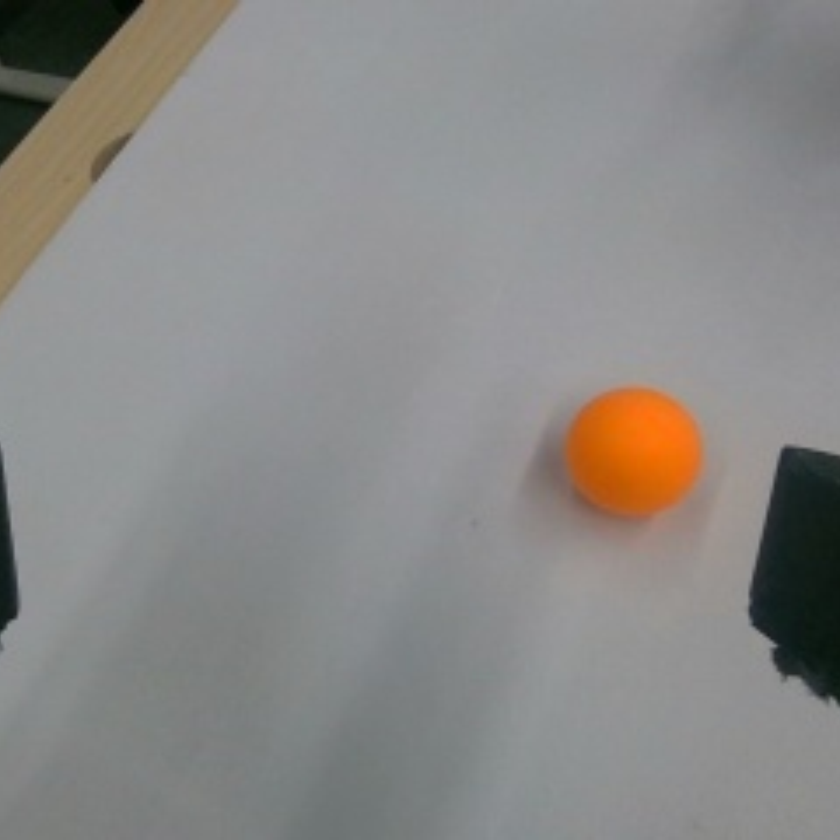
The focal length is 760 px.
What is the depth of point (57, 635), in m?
0.274
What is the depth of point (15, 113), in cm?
168.5
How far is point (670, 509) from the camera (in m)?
0.251
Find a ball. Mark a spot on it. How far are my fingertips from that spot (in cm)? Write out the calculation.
Where the fingertips would meet: at (379, 470), depth ≈ 11.4 cm
Ball: at (635, 453), depth ≈ 22.5 cm
Ahead = object depth − fingertip depth = 22.5 − 11.4 = 11.1 cm
Right of the fingertips ≈ 8.5 cm
Down from the fingertips ≈ 0.2 cm
Distance = √(ahead² + right² + down²) = √(11.1² + 8.5² + 0.2²) = 14.0 cm
